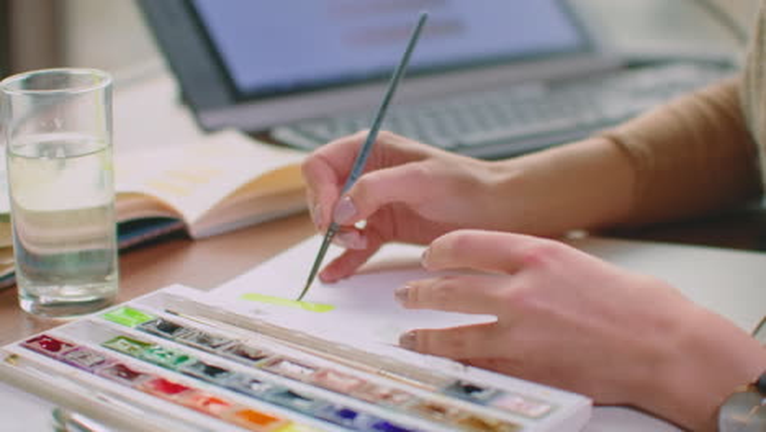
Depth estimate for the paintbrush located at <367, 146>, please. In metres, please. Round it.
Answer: about 0.88 metres
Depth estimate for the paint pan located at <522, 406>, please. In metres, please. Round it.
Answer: about 0.70 metres
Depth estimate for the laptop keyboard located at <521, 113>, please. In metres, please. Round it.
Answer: about 1.10 metres
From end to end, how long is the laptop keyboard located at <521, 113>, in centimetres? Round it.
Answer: about 32 centimetres
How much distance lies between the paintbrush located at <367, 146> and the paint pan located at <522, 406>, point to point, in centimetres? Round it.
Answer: about 23 centimetres
